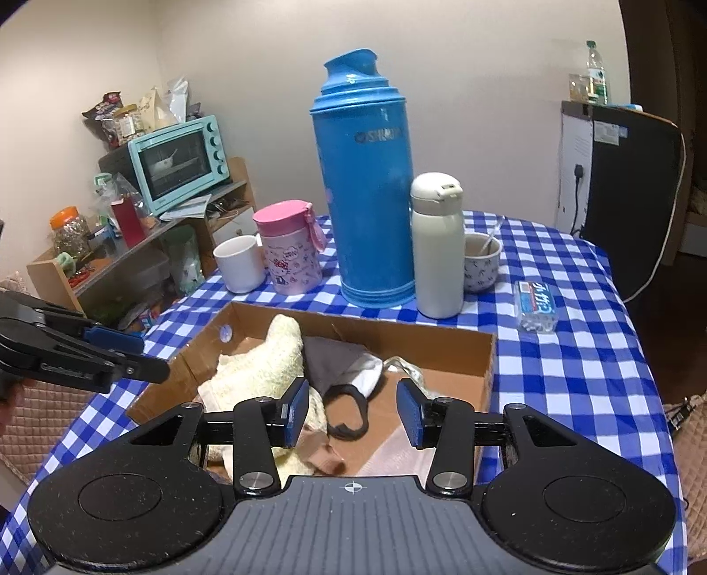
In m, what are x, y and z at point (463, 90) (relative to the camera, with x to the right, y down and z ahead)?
(0.351, -0.685, 0.845)

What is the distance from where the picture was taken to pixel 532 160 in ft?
2.943

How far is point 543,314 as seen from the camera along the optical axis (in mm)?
372

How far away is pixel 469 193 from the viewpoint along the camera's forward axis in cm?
104.9

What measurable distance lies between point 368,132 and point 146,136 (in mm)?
940

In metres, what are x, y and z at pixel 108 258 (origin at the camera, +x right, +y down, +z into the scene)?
(-0.743, -0.143, 0.793)

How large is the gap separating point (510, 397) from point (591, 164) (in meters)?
0.659

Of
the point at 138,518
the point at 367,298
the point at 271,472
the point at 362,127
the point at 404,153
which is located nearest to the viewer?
the point at 138,518

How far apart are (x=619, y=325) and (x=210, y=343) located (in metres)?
0.565

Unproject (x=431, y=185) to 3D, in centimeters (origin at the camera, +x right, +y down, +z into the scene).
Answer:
(8.9, -13.6, 34.9)

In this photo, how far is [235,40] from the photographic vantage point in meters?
0.918

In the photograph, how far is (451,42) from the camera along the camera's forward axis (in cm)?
75.2

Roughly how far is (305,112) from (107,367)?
116.7 centimetres

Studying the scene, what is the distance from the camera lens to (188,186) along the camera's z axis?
108.4 cm

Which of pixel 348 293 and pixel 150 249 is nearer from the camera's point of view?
pixel 348 293

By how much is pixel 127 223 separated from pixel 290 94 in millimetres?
727

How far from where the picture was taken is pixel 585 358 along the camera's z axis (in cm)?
33.0

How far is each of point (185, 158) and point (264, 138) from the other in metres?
0.322

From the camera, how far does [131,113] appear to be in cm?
81.2

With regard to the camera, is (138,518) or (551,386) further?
(551,386)

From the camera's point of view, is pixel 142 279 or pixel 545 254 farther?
pixel 142 279

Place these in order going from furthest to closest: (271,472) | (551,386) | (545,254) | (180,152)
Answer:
1. (180,152)
2. (545,254)
3. (551,386)
4. (271,472)

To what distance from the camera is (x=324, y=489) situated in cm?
5.5
